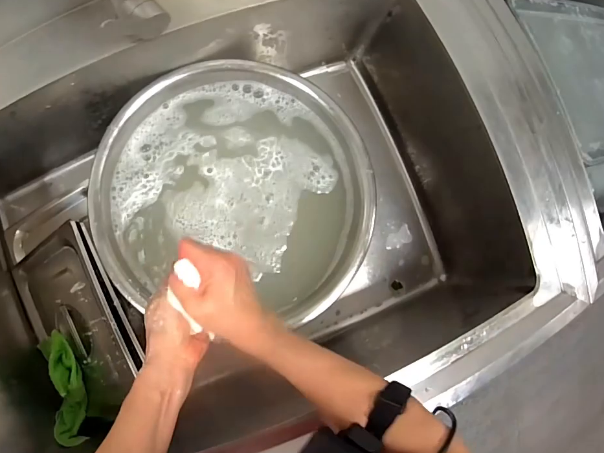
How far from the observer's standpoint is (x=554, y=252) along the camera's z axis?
0.519 meters

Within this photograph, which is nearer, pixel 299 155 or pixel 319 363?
pixel 319 363

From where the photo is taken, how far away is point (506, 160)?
52.2 centimetres

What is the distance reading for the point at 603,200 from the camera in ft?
2.258

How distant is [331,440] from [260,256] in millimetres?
347

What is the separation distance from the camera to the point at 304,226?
2.031 feet

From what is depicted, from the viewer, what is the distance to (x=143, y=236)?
560mm

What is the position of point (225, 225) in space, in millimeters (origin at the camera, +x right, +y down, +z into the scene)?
(-115, -2, 591)

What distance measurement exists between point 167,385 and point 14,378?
0.390 meters

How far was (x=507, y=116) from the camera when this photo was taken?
52.6 cm

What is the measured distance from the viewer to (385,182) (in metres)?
0.789

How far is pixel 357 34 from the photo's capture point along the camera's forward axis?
70.8 centimetres

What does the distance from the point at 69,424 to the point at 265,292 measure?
1.405 feet

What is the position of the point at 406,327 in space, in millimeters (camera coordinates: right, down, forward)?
(206, 190, 735)

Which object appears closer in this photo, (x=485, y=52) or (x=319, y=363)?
(x=319, y=363)

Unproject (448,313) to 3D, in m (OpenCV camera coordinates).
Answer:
(0.300, 0.166, 0.750)

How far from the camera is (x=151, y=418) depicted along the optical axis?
1.004 ft

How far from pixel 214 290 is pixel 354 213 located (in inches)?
12.90

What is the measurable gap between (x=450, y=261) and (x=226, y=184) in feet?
1.527

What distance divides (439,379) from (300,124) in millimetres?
432
